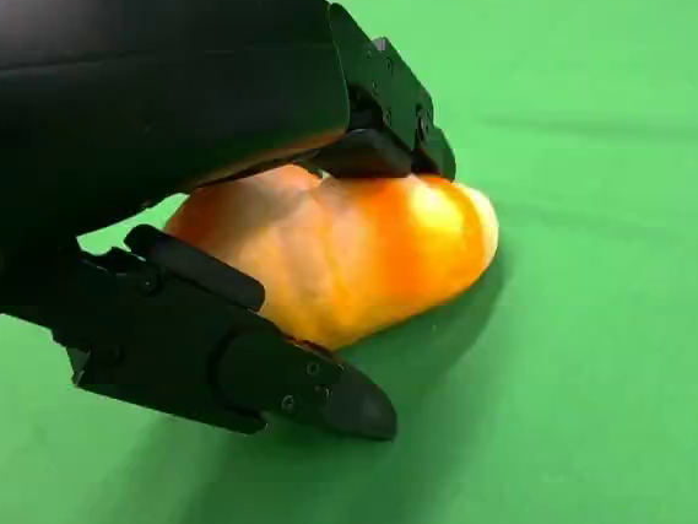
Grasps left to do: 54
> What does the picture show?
A black robotic gripper is closing around a shiny orange and cream item that looks like bread, lying on a plain green surface.
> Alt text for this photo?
Black gripper fingers around a golden-orange, bread-like object on a green surface.
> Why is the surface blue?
It isn't blue; it's green.
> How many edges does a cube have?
Twelve edges
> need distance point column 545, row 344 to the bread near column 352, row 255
5.8cm
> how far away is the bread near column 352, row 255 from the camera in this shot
12.7cm
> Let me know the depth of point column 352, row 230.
12.8cm
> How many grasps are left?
There are 54 grasps left to do.
